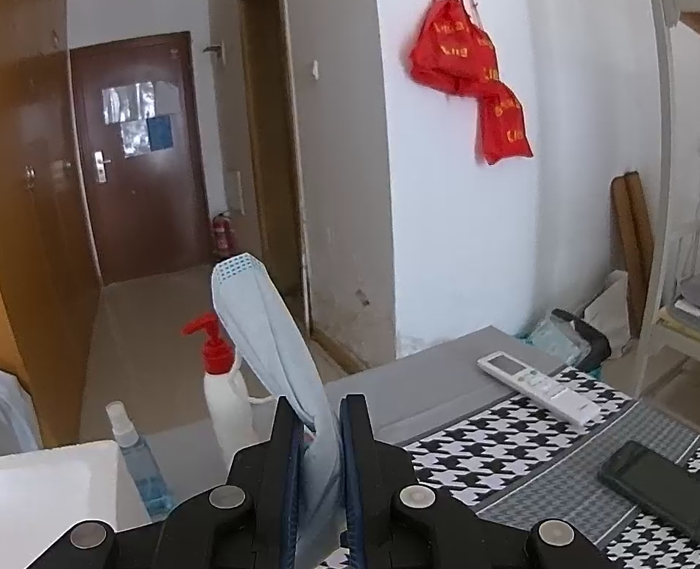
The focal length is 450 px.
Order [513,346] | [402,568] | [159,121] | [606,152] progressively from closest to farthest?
1. [402,568]
2. [513,346]
3. [606,152]
4. [159,121]

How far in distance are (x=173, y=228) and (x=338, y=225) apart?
2.296 metres

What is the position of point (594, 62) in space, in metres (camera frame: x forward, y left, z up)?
(1.736, -1.173, 1.047)

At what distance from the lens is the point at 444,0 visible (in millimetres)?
1285

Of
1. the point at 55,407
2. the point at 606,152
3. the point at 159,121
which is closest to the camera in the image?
the point at 55,407

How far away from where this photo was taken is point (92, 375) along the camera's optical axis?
6.779 ft

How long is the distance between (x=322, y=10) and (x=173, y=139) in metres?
2.297

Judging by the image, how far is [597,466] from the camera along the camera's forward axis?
0.414 m

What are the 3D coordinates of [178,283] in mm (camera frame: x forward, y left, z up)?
(3392, 1346, 14)

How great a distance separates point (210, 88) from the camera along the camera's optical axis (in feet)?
11.184

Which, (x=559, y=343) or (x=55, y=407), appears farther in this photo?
(x=559, y=343)

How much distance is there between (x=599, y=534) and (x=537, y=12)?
187.9 cm

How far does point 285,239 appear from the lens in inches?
114.90

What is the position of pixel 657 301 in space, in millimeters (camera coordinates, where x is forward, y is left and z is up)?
(1269, -1036, -52)

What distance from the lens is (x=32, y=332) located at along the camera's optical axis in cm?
130.5

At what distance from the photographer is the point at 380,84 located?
1.342 meters

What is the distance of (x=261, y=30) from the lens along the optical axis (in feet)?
7.909

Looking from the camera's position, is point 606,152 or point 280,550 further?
point 606,152

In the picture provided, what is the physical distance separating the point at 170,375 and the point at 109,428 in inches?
18.78

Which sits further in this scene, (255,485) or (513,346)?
(513,346)

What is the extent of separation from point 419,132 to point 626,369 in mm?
1406

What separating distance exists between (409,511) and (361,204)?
160.0 centimetres

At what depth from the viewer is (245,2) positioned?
7.653 ft
